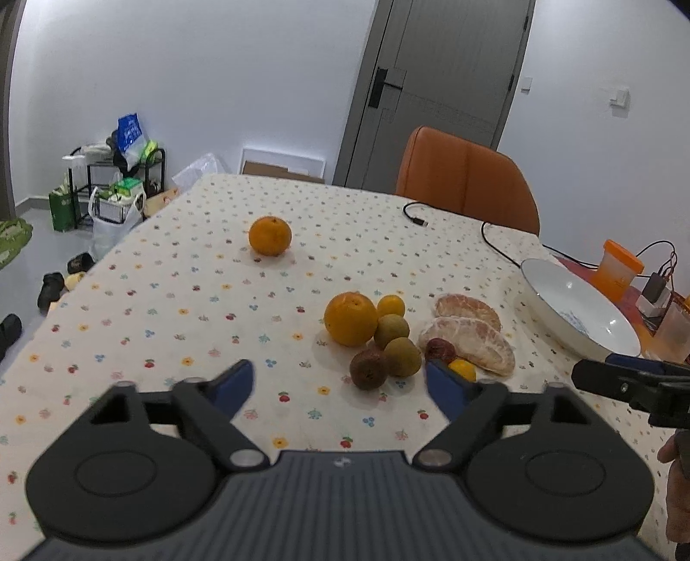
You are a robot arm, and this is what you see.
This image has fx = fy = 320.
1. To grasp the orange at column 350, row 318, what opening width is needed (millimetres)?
39 mm
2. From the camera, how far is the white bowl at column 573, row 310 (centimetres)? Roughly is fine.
Roughly 37 cm from the viewpoint.
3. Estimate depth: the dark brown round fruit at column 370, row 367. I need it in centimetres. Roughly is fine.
Its depth is about 20 cm.
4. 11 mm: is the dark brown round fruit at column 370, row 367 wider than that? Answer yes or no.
Yes.
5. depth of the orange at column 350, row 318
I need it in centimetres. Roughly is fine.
22 cm or so.
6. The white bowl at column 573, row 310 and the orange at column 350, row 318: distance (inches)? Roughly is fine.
I get 14 in.
